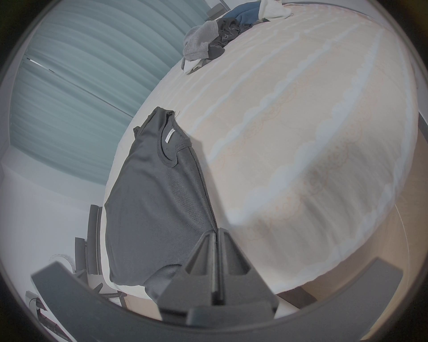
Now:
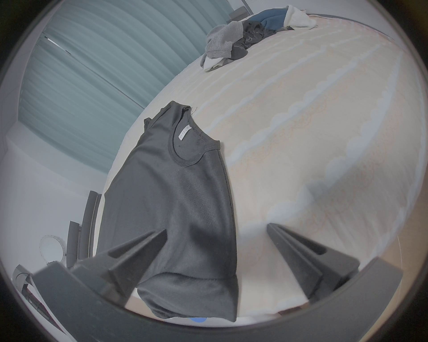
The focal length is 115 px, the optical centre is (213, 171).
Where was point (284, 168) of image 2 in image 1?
[257, 158]
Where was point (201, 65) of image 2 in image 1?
[182, 68]
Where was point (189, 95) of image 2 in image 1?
[173, 99]
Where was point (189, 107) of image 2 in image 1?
[172, 112]
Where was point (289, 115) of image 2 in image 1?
[260, 108]
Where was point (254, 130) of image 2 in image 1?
[229, 126]
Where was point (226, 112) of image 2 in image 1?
[205, 113]
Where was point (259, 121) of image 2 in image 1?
[234, 117]
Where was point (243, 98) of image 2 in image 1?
[220, 97]
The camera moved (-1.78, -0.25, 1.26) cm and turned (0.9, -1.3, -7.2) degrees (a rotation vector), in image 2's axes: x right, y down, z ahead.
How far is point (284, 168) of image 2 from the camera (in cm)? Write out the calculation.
In image 1: (257, 158)
Lens distortion: too large to triangulate
Depth by eye: about 9.1 cm
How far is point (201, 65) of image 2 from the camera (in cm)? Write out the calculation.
In image 1: (182, 68)
Lens distortion: too large to triangulate
Depth by eye: about 38.9 cm
